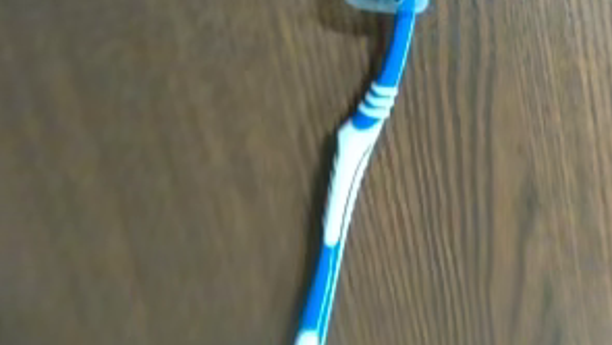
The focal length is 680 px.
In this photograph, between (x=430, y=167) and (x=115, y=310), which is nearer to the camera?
(x=430, y=167)

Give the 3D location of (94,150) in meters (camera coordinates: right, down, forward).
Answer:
(-0.067, -0.007, 0.227)

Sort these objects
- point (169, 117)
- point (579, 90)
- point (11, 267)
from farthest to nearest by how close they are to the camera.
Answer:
point (11, 267)
point (169, 117)
point (579, 90)

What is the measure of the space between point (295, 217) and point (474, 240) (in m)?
0.059

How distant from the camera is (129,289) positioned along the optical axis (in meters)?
0.237

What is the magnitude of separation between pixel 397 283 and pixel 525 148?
6.2 centimetres

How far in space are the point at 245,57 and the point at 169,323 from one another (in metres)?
0.095

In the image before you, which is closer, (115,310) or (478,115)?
(478,115)

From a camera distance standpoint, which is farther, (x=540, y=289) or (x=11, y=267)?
(x=11, y=267)

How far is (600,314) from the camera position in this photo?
217 millimetres

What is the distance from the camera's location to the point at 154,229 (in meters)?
0.231

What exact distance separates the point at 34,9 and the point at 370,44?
104mm

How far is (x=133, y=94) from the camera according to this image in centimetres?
22.1

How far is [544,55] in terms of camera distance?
0.200 meters

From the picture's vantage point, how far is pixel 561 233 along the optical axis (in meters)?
0.212

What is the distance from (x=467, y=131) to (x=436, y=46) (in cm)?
2.8

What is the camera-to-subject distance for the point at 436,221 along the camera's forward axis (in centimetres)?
21.6

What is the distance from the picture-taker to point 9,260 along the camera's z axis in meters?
0.241

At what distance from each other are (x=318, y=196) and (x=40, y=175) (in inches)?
3.59

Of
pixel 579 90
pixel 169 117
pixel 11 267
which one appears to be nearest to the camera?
pixel 579 90

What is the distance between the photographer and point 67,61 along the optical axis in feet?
0.725

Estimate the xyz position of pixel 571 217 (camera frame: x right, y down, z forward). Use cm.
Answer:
(8.7, 1.4, 21.0)

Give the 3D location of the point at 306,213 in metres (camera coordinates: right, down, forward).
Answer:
(0.001, 0.013, 0.222)
